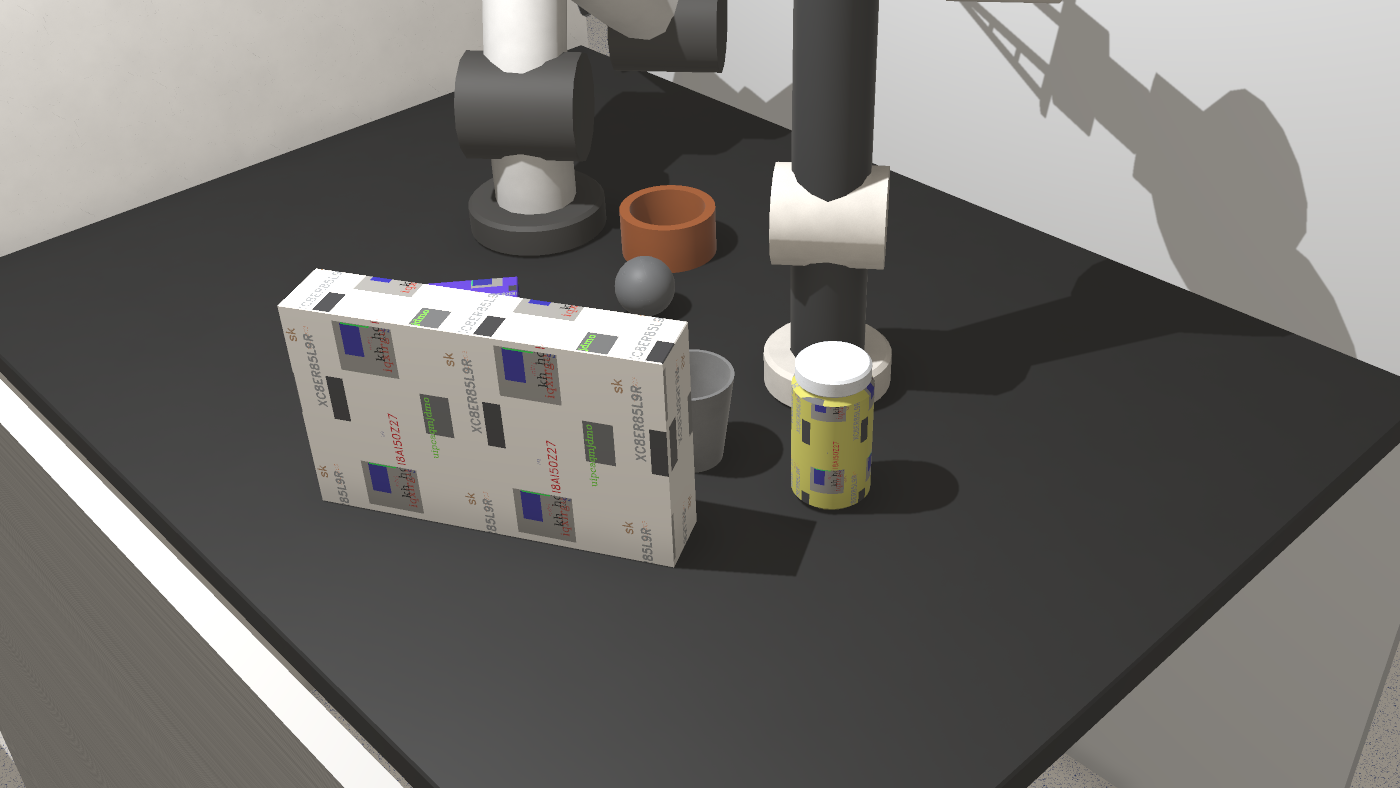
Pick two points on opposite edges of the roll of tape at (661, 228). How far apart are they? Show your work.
Actual size ≈ 9.2 cm
Endpoints: (621, 230), (715, 227)
Apparent size = sqrt((715 - 621)^2 + (230 - 227)^2) = 94 px
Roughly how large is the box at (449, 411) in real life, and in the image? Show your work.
Actual size ≈ 30.3 cm
Endpoints: (297, 389), (692, 446)
Apparent size = sqrt((692 - 297)^2 + (446 - 389)^2) = 399 px
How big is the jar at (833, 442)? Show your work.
Actual size ≈ 13.1 cm
Endpoints: (833, 341), (833, 509)
Apparent size = 509 - 341 = 168 px
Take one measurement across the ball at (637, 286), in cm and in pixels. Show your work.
Actual size ≈ 5.4 cm
Endpoints: (615, 286), (674, 286)
Apparent size = 674 - 615 = 59 px
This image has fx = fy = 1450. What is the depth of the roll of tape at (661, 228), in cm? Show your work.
Distance = focal length * actual size / apparent size = 1450 * 9.2 / 94 = 141.9 cm
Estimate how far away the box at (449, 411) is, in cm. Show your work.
Distance = focal length * actual size / apparent size = 1450 * 30.3 / 399 = 110.1 cm
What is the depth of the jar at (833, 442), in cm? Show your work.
Distance = focal length * actual size / apparent size = 1450 * 13.1 / 168 = 113.1 cm
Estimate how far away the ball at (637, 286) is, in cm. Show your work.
Distance = focal length * actual size / apparent size = 1450 * 5.4 / 59 = 132.7 cm
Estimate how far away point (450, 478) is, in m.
1.104
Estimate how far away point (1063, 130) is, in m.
1.514
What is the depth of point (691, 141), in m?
1.683
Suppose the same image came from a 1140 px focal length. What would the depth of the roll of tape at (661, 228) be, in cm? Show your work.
Distance = focal length * actual size / apparent size = 1140 * 9.2 / 94 = 111.6 cm
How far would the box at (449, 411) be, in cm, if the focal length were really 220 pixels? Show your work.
Distance = focal length * actual size / apparent size = 220 * 30.3 / 399 = 16.7 cm
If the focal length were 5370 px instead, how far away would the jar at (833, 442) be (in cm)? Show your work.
Distance = focal length * actual size / apparent size = 5370 * 13.1 / 168 = 418.7 cm
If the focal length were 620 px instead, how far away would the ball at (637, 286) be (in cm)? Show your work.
Distance = focal length * actual size / apparent size = 620 * 5.4 / 59 = 56.7 cm
